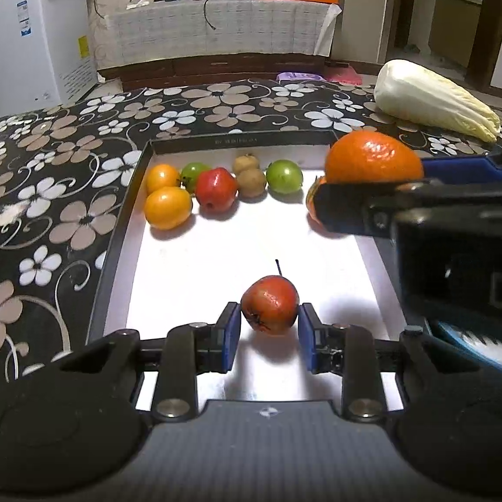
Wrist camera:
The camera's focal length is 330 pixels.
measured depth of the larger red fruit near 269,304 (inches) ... 5.9
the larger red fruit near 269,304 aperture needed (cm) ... 2.9
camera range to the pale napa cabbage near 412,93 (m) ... 0.376
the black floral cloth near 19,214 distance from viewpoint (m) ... 0.269
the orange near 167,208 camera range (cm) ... 23.6
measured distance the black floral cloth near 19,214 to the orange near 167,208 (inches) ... 7.5
